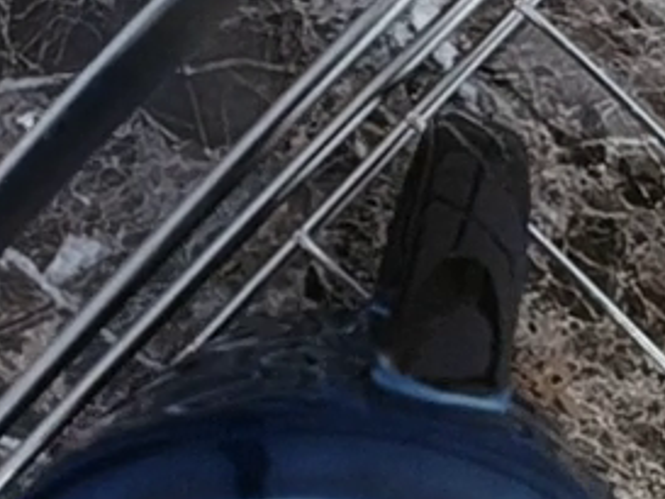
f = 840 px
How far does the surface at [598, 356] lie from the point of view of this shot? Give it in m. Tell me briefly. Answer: 0.175 m or so.
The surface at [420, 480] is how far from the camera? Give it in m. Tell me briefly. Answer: It's roughly 0.065 m from the lens.
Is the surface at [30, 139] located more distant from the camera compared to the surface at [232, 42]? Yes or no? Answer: No.
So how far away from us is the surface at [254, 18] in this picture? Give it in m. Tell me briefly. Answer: The depth is 0.176 m.
